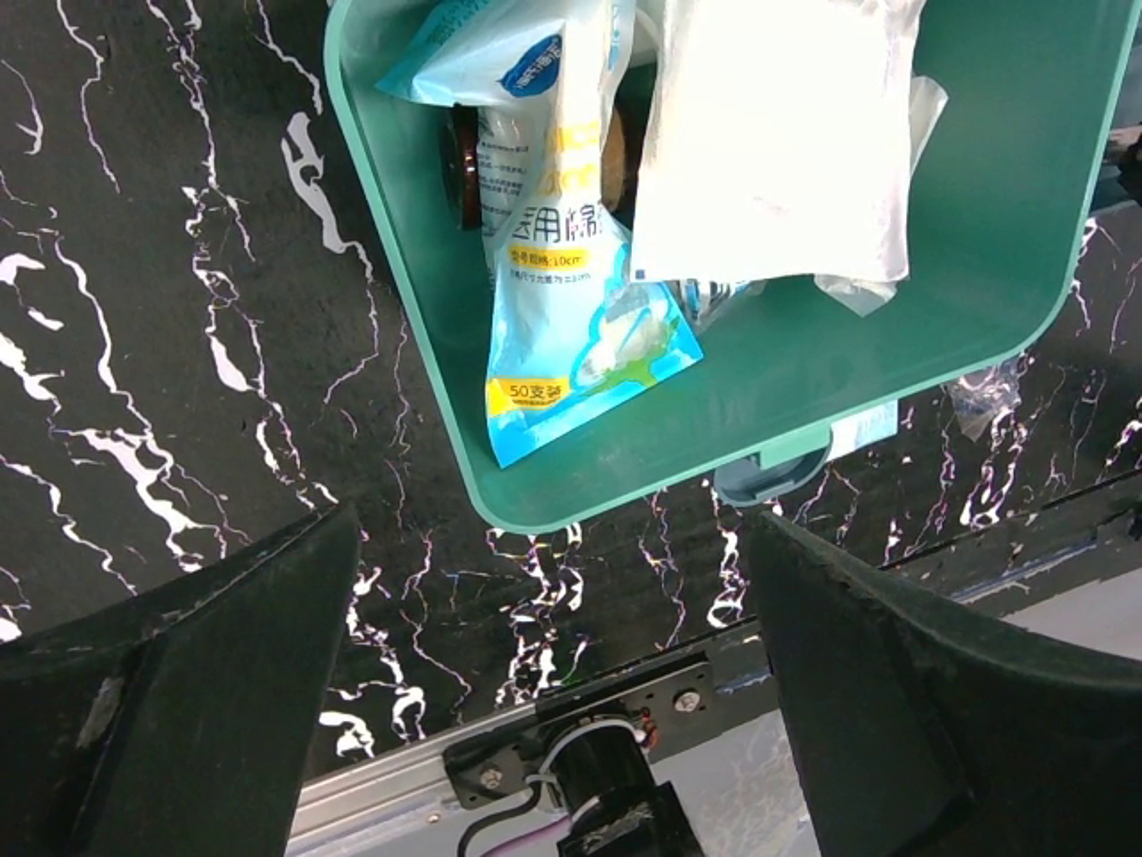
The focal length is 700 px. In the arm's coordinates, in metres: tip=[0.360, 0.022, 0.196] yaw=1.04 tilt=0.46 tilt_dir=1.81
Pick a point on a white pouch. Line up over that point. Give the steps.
White pouch: at (775, 170)
Going straight down, the gripper lands at: (416, 267)
Offset right in the picture ≈ 0.099 m
Offset up in the picture ≈ 0.051 m
Picture right, in the arm's axes = (cos(yaw), sin(yaw)) = (cos(1.04), sin(1.04)) = (0.506, 0.862)
Picture up, in the arm's axes = (-sin(yaw), cos(yaw)) = (-0.862, 0.506)
Move = offset right × picture right + offset up × picture up = 0.099 × (0.506, 0.862) + 0.051 × (-0.862, 0.506) = (0.006, 0.111) m
New position = tip + move = (0.360, 0.022) + (0.006, 0.111) = (0.366, 0.133) m
Distance to move = √(0.006² + 0.111²) = 0.111 m
Lined up before moving (within 0.02 m)? 0.111 ≥ 0.02, so no
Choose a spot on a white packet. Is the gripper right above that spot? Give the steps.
White packet: at (862, 295)
Going straight down, the gripper lands at: (416, 267)
Offset right in the picture ≈ 0.144 m
Offset up in the picture ≈ 0.005 m, ignoring height (the point only appears below the landing spot because of the viewpoint)
Picture right, in the arm's axes = (cos(yaw), sin(yaw)) = (cos(1.04), sin(1.04)) = (0.506, 0.862)
Picture up, in the arm's axes = (-sin(yaw), cos(yaw)) = (-0.862, 0.506)
Move = offset right × picture right + offset up × picture up = 0.144 × (0.506, 0.862) + 0.005 × (-0.862, 0.506) = (0.069, 0.127) m
New position = tip + move = (0.360, 0.022) + (0.069, 0.127) = (0.429, 0.149) m
Distance to move = √(0.069² + 0.127²) = 0.145 m
Lined up (within 0.02 m)? 0.145 ≥ 0.02, so no
